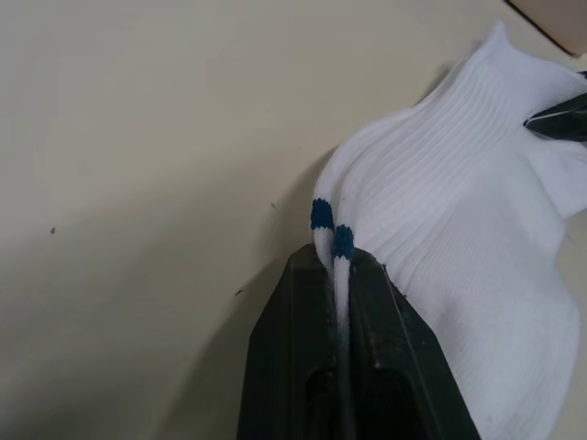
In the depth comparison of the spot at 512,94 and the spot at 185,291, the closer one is the spot at 185,291.
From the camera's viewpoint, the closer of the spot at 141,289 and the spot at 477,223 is the spot at 141,289.
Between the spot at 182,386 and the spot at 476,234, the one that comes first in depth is the spot at 182,386.
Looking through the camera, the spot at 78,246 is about 0.084 m away.
